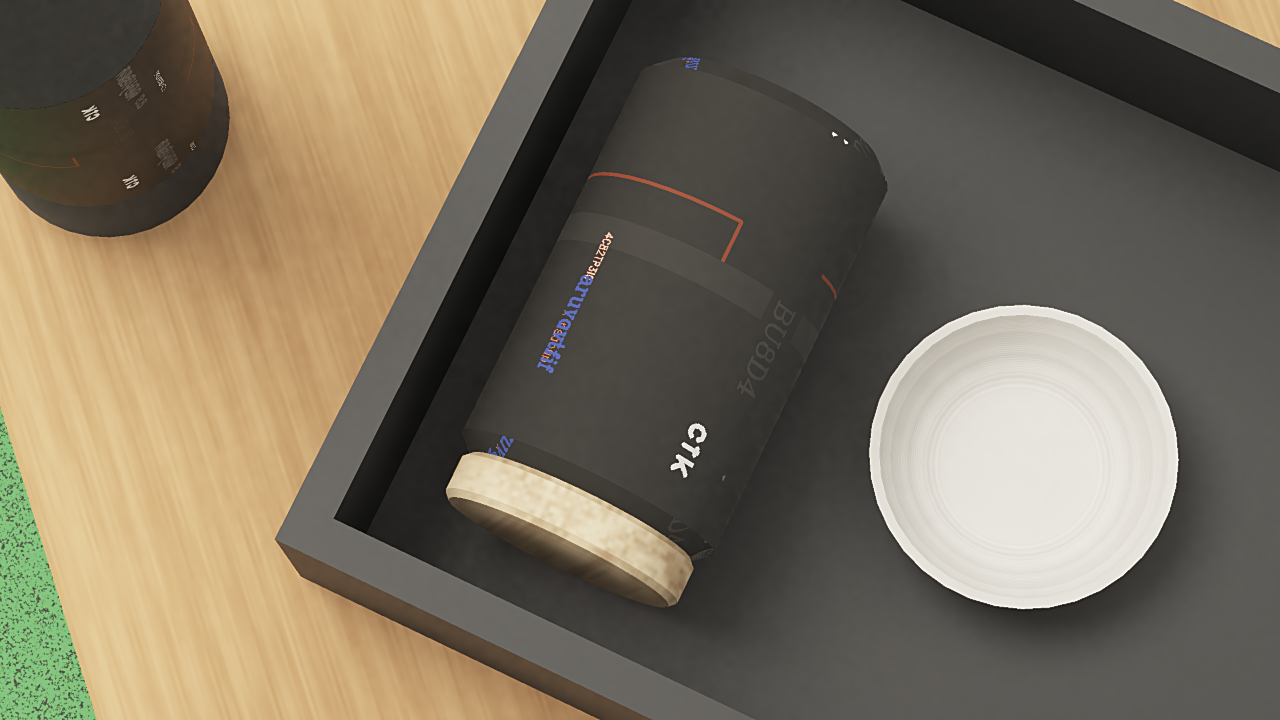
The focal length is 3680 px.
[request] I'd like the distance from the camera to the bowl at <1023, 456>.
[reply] 113.7 centimetres.
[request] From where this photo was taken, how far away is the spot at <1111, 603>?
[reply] 113.1 centimetres.
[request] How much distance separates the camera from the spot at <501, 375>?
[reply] 108.4 centimetres.
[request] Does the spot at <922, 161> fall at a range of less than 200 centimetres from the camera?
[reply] Yes.
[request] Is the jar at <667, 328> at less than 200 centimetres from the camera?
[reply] Yes.
